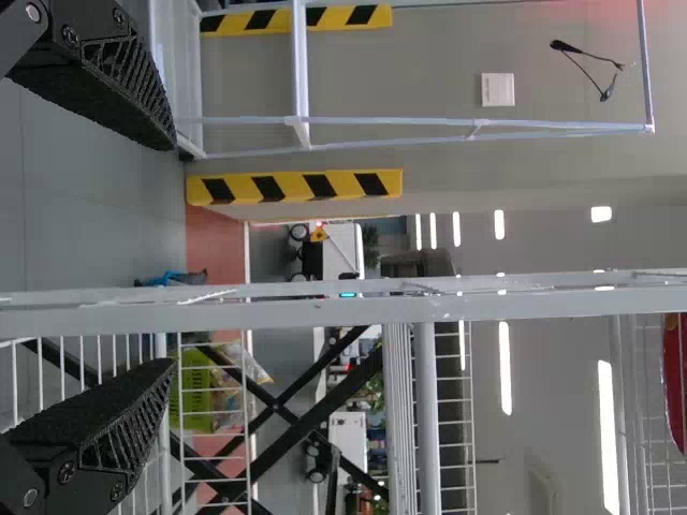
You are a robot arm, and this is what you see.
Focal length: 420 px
Q1. Find the distance between the flat white post at column 516, row 309 and the camera. Roughly is fine. Reply in plain English.
A1. It's roughly 0.3 m from the lens.

Q2. So which is further, the point at column 446, row 41 or the point at column 72, row 157? Reply in plain English.
A2. The point at column 446, row 41 sits farther back.

Q3. Quick one: depth of the point at column 590, row 60? Roughly is fine. Reply in plain English.
A3. About 1.7 m from the camera.

Q4. Give the range difference of the point at column 128, row 161 relative to the point at column 59, row 277. Roughly is fine. Reply in plain English.
A4. The gap is 0.3 m.

Q5. The point at column 447, row 265 vs the point at column 233, row 197, which is nearer the lens? Reply in plain English.
A5. The point at column 447, row 265 is the nearer one.

Q6. Let me check the distance from the point at column 128, row 161 to the flat white post at column 516, row 309. Roughly is fine. Reply in plain English.
A6. The distance is about 1.5 m.

